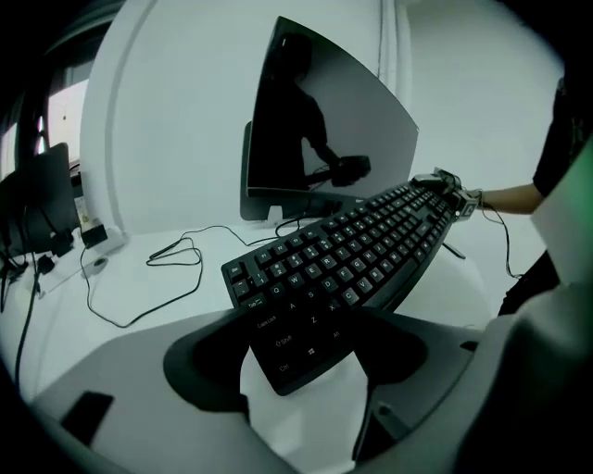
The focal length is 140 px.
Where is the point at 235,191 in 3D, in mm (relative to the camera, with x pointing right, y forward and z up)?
(-160, 328, 122)

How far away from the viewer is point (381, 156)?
343mm

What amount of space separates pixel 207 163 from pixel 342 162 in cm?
32.0

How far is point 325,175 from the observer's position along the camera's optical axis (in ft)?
0.937

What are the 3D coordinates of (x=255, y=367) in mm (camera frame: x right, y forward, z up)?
(-38, 93, -111)

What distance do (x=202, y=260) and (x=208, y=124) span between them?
0.990 ft

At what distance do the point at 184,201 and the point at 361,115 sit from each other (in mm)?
482

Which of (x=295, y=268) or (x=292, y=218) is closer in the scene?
(x=295, y=268)

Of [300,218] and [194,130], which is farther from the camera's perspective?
[300,218]

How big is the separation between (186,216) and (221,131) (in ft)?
0.744

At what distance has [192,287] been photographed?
0.164 m

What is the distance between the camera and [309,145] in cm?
23.7

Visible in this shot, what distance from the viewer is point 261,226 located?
0.371 m

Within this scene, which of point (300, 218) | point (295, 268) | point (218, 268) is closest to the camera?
point (295, 268)

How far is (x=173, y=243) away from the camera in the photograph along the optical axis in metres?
0.231

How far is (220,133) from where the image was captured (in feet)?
0.845

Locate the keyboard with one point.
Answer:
[343,269]

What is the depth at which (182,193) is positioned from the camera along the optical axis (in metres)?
0.283
